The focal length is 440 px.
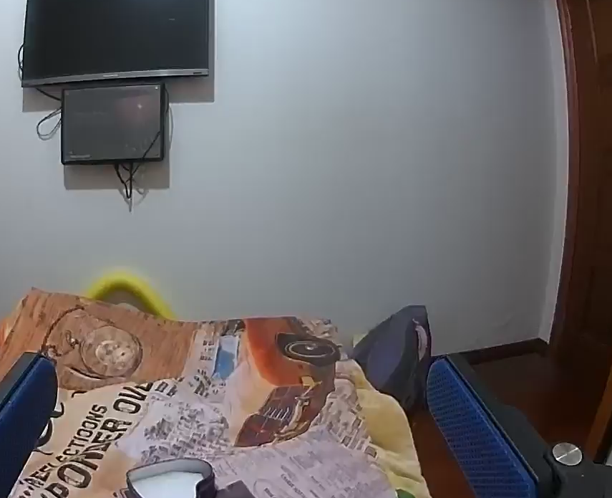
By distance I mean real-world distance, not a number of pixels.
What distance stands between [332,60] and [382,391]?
1.264 meters

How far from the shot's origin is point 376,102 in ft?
5.586

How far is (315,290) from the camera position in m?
1.787

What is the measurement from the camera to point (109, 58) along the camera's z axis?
137.4cm

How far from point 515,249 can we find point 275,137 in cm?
127.8

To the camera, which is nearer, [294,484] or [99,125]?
[294,484]

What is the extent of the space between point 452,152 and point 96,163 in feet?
4.758

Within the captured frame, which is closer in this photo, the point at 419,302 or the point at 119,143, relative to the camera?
the point at 119,143

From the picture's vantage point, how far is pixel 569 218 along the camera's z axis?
1.923 meters

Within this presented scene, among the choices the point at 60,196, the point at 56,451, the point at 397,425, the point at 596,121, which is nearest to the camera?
the point at 56,451

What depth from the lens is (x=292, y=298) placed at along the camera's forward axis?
177.1 centimetres

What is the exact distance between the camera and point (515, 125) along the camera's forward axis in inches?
74.09

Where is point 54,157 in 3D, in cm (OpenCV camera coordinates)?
(-94.5, -34.6, 145.4)

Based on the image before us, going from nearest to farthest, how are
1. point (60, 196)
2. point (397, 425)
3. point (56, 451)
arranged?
point (56, 451), point (397, 425), point (60, 196)

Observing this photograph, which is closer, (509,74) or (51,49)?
(51,49)

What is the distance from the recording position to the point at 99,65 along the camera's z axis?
1.370m

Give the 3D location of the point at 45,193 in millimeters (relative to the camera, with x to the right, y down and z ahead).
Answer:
(-987, -212, 1469)

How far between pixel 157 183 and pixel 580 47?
6.710 feet

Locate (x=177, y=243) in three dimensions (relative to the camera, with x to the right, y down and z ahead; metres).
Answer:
(-0.486, -0.021, 1.626)

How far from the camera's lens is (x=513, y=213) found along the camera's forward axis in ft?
6.430

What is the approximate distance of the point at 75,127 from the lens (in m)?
1.388

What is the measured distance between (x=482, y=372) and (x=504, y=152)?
3.407 ft

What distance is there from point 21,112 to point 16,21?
39.4 cm
